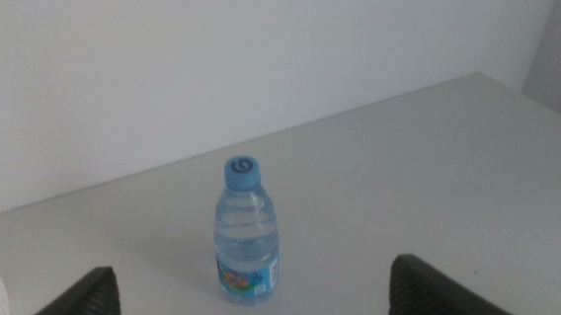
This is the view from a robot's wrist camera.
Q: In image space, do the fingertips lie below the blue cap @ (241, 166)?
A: yes
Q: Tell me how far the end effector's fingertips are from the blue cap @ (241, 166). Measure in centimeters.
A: 28.3
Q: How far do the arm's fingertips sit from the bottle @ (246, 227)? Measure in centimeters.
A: 29.9
